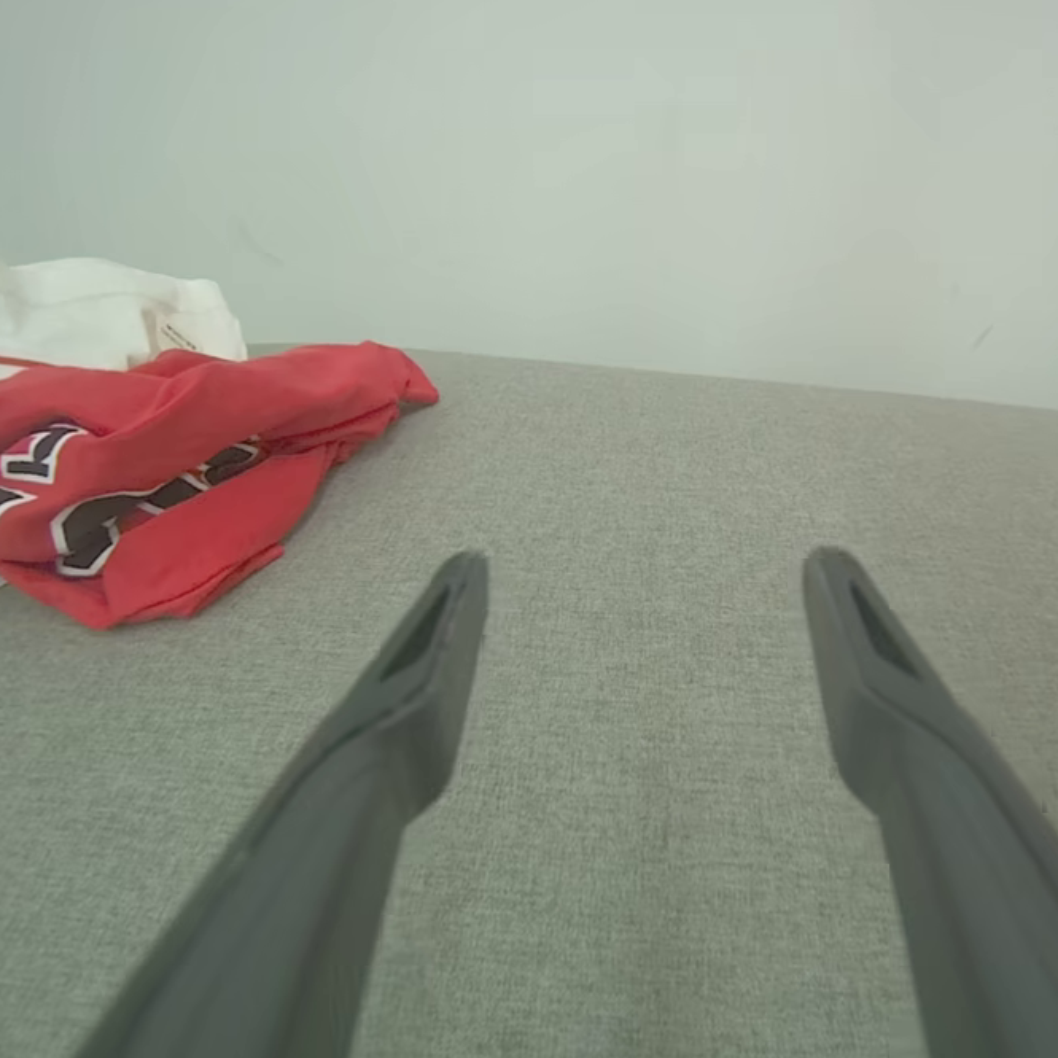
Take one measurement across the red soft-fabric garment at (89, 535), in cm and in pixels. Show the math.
Physical size ≈ 8.5 cm
Opposite edges: (70, 368), (100, 628)
Apparent size = √((100 - 70)² + (628 - 368)²) = 262 px
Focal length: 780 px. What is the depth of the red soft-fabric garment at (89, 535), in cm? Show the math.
Distance from the camera = focal length · physical size / apparent size = 780 · 8.5 / 262 = 25.3 cm
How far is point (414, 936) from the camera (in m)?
0.18
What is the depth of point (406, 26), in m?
0.53
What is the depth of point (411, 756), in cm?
8.4
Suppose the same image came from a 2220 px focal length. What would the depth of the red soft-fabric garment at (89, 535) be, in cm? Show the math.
Distance from the camera = focal length · physical size / apparent size = 2220 · 8.5 / 262 = 72.0 cm
